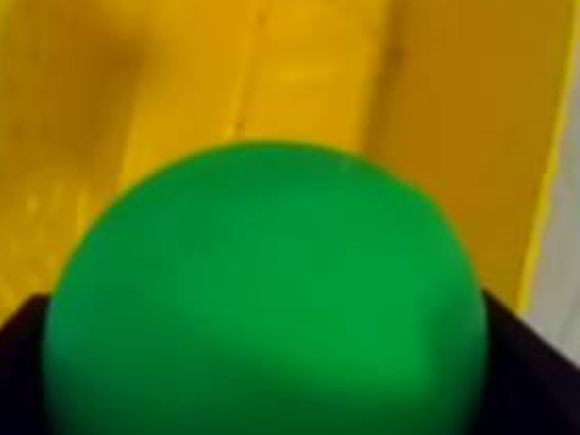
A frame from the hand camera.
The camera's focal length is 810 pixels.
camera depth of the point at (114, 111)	34 centimetres.
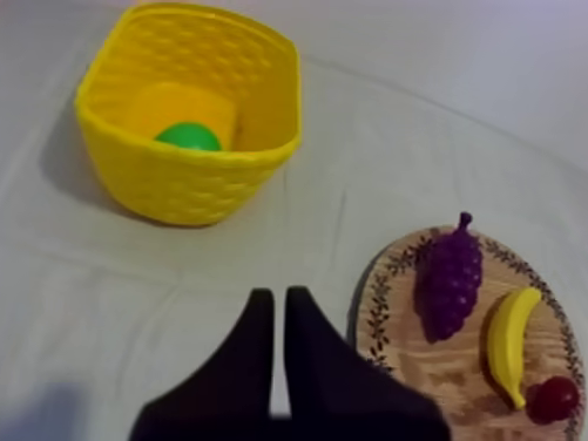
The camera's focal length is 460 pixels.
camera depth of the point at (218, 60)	50 centimetres.
